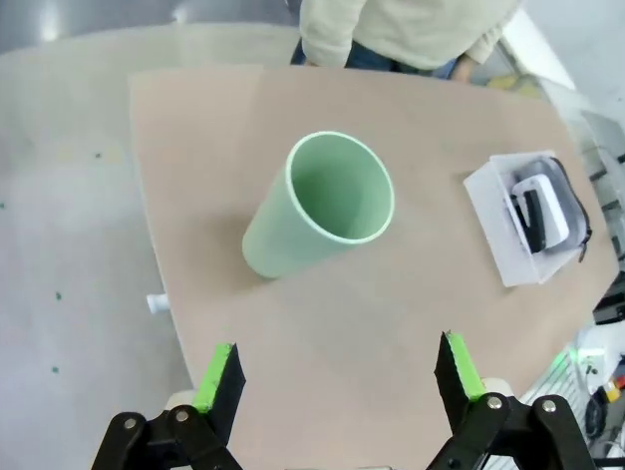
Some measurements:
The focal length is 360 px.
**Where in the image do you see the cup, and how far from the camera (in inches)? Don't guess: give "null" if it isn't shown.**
column 321, row 204, 13.5 inches

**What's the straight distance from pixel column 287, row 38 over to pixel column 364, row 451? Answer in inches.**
72.6 inches

